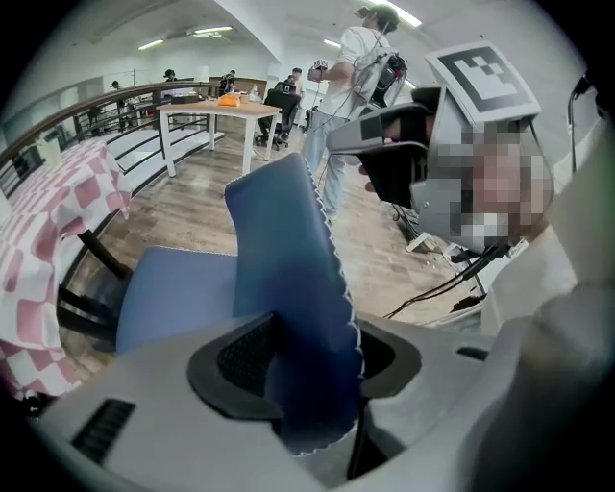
Input: checking depth order, the spot at pixel (x=210, y=148) or the spot at pixel (x=227, y=183) nearer the camera?
Output: the spot at pixel (x=227, y=183)
Input: How far away does the spot at pixel (x=220, y=219) sit from the point where this was shot? Report lengths in feet.
Output: 3.5 ft
Input: how far away is the spot at pixel (x=198, y=204) from the camera in this shot
Report lengths in feet.
Output: 3.5 ft
Input: Depth estimate for the spot at pixel (x=220, y=209), please. Report lengths in feet.
Output: 3.7 ft
Input: What depth does the camera see the spot at pixel (x=405, y=213) at? Report lengths in feet.
Output: 6.3 ft
Input: depth of the spot at pixel (x=232, y=151)
Report lengths in feet.
Output: 6.1 ft
Input: how far between the spot at pixel (x=227, y=183) and the spot at pixel (x=232, y=151)
Report lengths in feet.
Output: 3.1 ft
